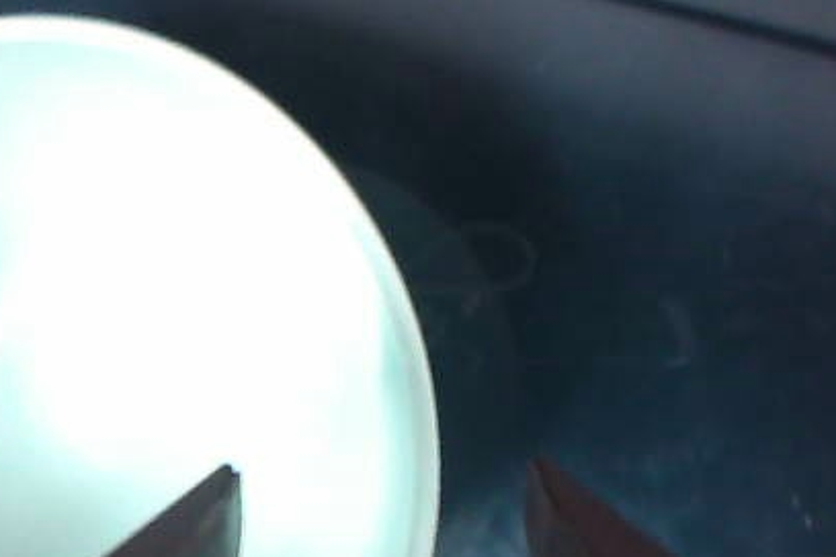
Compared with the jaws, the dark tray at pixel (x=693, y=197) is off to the right.
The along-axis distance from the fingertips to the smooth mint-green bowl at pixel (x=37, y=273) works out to 0.064 m.
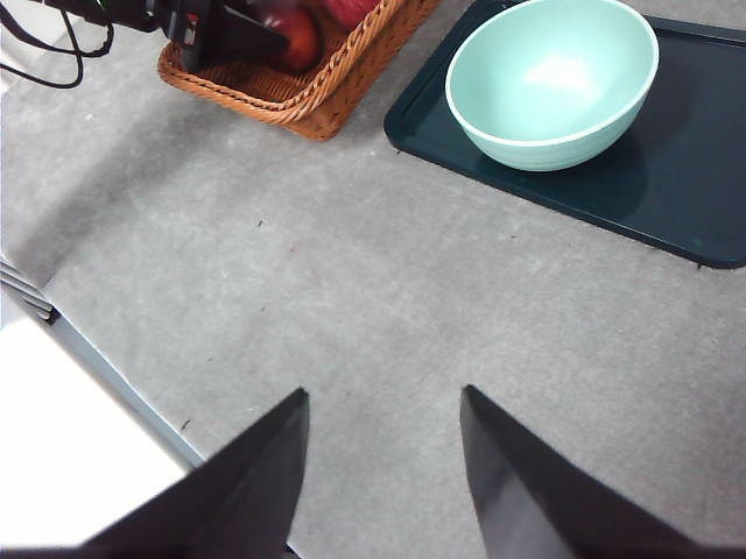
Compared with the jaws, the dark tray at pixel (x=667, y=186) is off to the right.
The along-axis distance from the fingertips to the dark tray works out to 0.206 m.
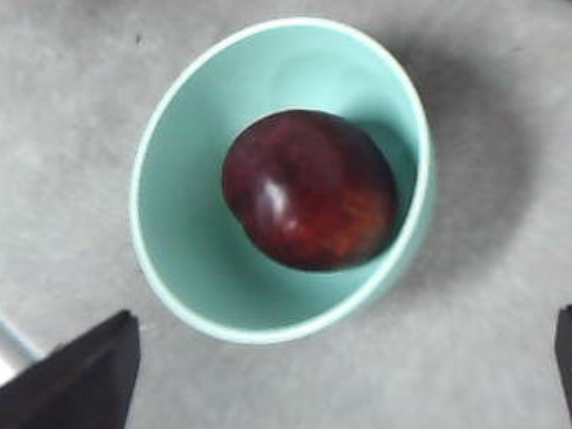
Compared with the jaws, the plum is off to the left.
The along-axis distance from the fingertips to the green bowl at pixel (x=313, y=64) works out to 0.186 m.
